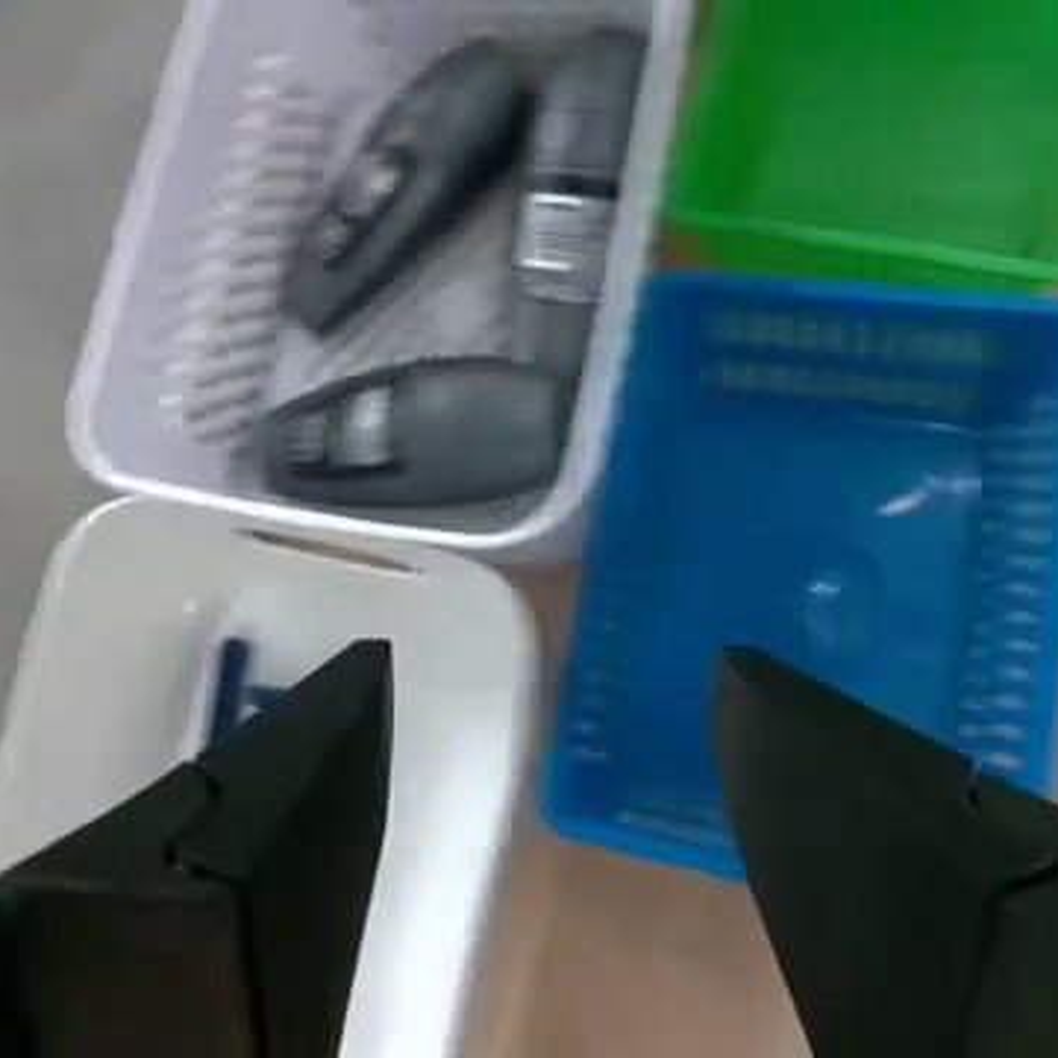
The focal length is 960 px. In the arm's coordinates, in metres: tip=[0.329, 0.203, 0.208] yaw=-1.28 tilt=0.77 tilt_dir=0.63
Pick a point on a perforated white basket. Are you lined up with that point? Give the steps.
Perforated white basket: pixel (283, 72)
Spot straight below the gripper: (697, 814)
Error right in the image ≈ -0.113 m
Error up in the image ≈ 0.243 m
Image right, in the arm's axes = (cos(yaw), sin(yaw)) = (cos(-1.28), sin(-1.28)) = (0.287, -0.958)
Image up, in the arm's axes = (-sin(yaw), cos(yaw)) = (0.958, 0.287)
Move = error right · image right + error up · image up = -0.113 · (0.287, -0.958) + 0.243 · (0.958, 0.287) = (0.200, 0.178) m
Target = tip + move = (0.329, 0.203) + (0.200, 0.178) = (0.529, 0.381) m
Length of the move = √(0.200² + 0.178²) = 0.268 m
Lined up (within 0.02 m)? 0.268 ≥ 0.02, so no
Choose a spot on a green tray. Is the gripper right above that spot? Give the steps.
Green tray: pixel (912, 133)
Spot straight below the gripper: (697, 814)
Error right in the image ≈ 0.086 m
Error up in the image ≈ 0.209 m
Image right, in the arm's axes = (cos(yaw), sin(yaw)) = (cos(-1.28), sin(-1.28)) = (0.287, -0.958)
Image up, in the arm's axes = (-sin(yaw), cos(yaw)) = (0.958, 0.287)
Move = error right · image right + error up · image up = 0.086 · (0.287, -0.958) + 0.209 · (0.958, 0.287) = (0.225, -0.022) m
Target = tip + move = (0.329, 0.203) + (0.225, -0.022) = (0.554, 0.181) m
Length of the move = √(0.225² + (-0.022)²) = 0.226 m
Lined up (within 0.02 m)? 0.226 ≥ 0.02, so no
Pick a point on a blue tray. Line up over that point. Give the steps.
Blue tray: pixel (853, 456)
Spot straight below the gripper: (697, 814)
Error right in the image ≈ 0.053 m
Error up in the image ≈ 0.104 m
Image right, in the arm's axes = (cos(yaw), sin(yaw)) = (cos(-1.28), sin(-1.28)) = (0.287, -0.958)
Image up, in the arm's axes = (-sin(yaw), cos(yaw)) = (0.958, 0.287)
Move = error right · image right + error up · image up = 0.053 · (0.287, -0.958) + 0.104 · (0.958, 0.287) = (0.115, -0.021) m
Target = tip + move = (0.329, 0.203) + (0.115, -0.021) = (0.444, 0.182) m
Length of the move = √(0.115² + (-0.021)²) = 0.117 m
Already lined up (within 0.02 m)? 0.117 ≥ 0.02, so no
